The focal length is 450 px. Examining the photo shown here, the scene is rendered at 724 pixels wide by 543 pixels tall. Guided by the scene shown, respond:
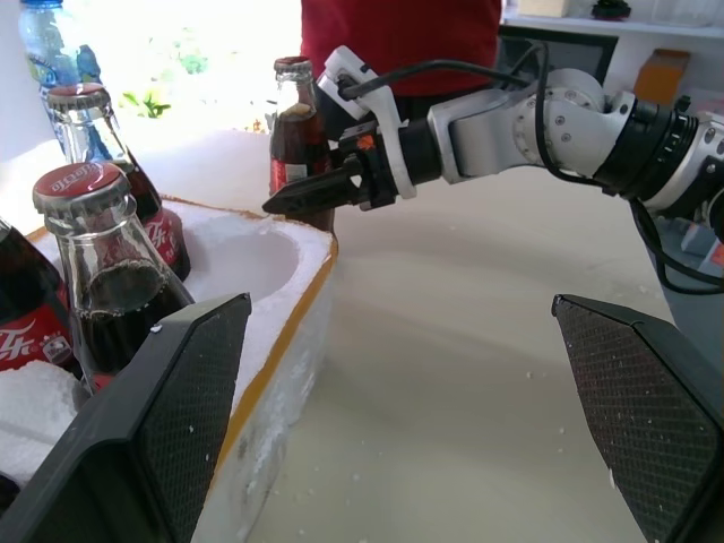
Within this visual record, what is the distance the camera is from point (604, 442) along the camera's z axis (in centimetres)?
8.2

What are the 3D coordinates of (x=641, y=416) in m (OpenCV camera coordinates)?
(0.044, 0.023, 0.070)

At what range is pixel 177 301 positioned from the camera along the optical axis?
0.18 m

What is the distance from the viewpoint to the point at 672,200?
0.953 ft

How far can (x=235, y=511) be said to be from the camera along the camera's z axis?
0.662 feet

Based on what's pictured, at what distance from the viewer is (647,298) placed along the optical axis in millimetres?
384

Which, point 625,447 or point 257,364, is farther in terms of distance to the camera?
point 257,364

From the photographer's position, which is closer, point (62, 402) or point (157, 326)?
point (157, 326)

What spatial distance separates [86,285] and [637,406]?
0.542 feet

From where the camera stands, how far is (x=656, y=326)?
0.07 meters

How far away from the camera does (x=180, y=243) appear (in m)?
0.28

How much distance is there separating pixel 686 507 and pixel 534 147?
27.7cm

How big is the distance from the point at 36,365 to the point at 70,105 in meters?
0.13

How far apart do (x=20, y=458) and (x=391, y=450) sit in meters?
0.18

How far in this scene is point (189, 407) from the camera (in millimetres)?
69

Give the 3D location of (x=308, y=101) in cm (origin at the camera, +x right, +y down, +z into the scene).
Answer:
(-3.8, -12.1, 31.3)
